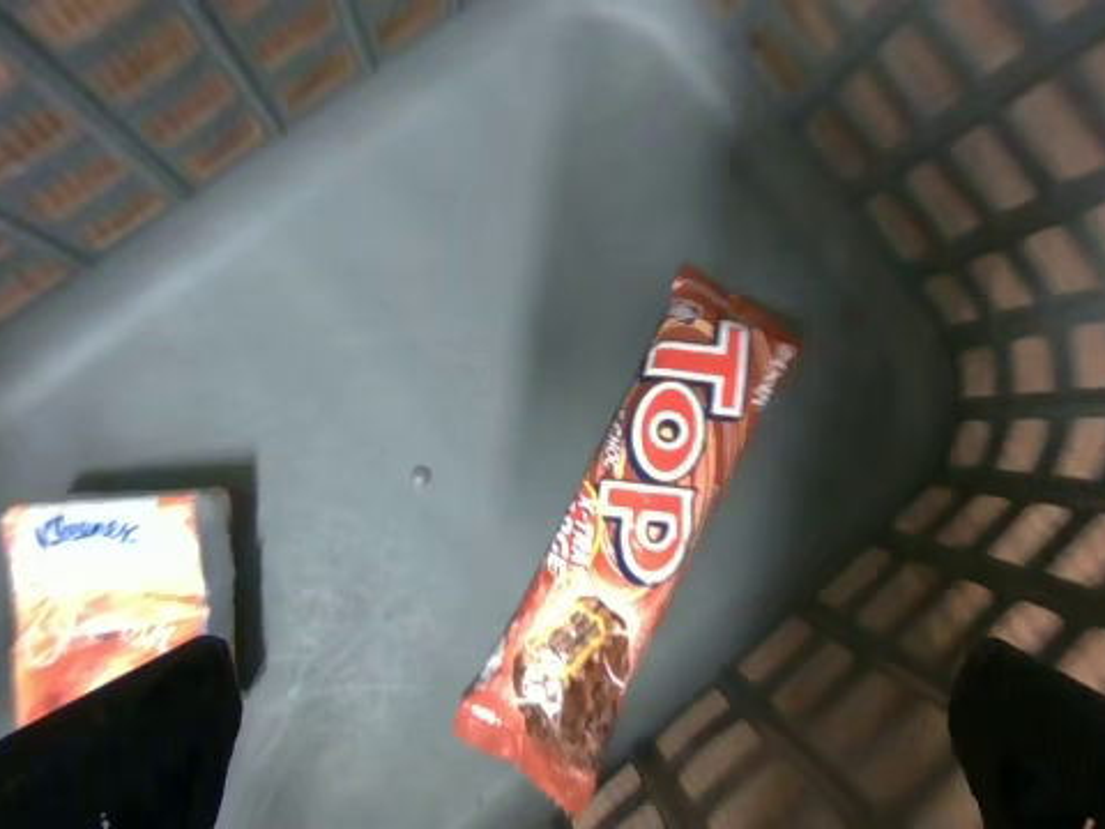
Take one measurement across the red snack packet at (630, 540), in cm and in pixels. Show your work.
Real size ≈ 17.4 cm
Edges: (518, 766), (749, 303)
Size in the image = √((749 - 518)² + (766 - 303)²) = 517 px
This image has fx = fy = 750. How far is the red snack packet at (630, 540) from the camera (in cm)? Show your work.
Depth = focal length × real size / size in the image = 750 × 17.4 / 517 = 25.2 cm
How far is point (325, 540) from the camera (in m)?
0.246
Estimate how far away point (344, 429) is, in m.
0.248
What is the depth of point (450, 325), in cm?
25.3
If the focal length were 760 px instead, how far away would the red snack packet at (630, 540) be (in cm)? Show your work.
Depth = focal length × real size / size in the image = 760 × 17.4 / 517 = 25.6 cm
